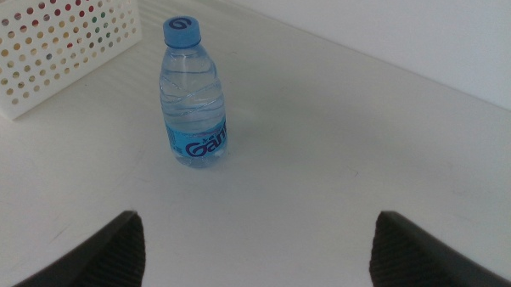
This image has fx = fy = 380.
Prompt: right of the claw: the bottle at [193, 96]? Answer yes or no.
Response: no

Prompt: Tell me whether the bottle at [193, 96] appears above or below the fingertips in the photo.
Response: In the photo, the bottle at [193, 96] is above the fingertips.

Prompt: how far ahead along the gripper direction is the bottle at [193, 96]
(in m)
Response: The bottle at [193, 96] is 0.245 m ahead.

